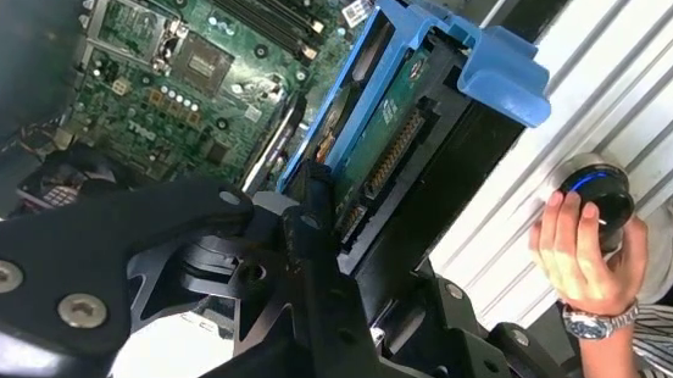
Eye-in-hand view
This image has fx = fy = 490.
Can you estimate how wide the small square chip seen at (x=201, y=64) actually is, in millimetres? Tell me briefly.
Around 42 millimetres across.
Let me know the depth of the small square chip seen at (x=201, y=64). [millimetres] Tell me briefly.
Depth: 411 millimetres.
